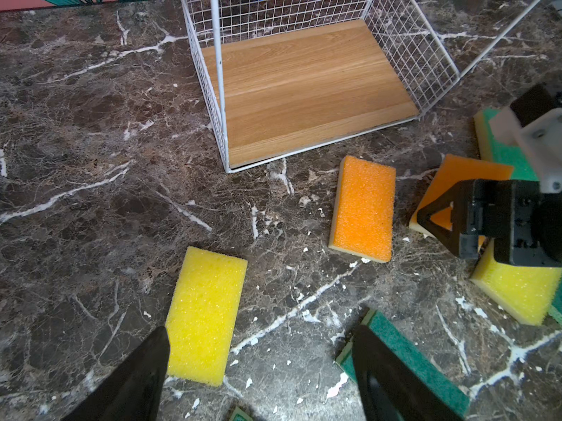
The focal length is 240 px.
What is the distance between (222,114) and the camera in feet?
0.655

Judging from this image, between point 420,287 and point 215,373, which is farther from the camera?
point 420,287

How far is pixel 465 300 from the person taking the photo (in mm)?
315

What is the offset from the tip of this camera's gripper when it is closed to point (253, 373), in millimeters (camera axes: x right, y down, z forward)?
(-21, 111, 157)

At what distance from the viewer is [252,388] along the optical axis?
0.814 feet

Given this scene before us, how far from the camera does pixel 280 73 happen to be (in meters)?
0.350

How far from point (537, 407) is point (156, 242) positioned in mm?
457

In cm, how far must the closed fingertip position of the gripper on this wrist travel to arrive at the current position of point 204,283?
17.1

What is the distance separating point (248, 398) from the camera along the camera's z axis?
245mm

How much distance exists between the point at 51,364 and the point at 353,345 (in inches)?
11.89

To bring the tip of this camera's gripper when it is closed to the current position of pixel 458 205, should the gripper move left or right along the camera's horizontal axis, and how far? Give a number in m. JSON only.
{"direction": "right", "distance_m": 0.174}

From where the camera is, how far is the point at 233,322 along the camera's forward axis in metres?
0.245

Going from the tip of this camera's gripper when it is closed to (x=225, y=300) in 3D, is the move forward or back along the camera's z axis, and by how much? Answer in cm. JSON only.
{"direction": "forward", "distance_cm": 15.3}

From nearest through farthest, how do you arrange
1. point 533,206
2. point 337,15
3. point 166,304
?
point 533,206, point 166,304, point 337,15

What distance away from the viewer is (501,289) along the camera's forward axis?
11.92 inches

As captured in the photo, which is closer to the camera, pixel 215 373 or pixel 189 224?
pixel 215 373

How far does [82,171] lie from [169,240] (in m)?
0.142

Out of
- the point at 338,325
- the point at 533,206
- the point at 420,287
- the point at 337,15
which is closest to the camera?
the point at 533,206

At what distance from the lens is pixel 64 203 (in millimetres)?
262

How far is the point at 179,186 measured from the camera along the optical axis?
0.292 m

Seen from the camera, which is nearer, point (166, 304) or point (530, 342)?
point (166, 304)

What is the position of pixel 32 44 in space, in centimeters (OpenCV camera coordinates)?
(-37.2, -23.2, 31.1)

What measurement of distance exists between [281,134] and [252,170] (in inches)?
2.38

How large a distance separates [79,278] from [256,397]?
22.6 cm

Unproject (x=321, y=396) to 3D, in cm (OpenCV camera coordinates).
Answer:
(4.0, 18.1, 25.8)

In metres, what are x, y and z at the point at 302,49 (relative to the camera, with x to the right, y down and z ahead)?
(0.032, -0.236, 0.370)

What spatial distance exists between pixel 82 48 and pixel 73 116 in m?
0.116
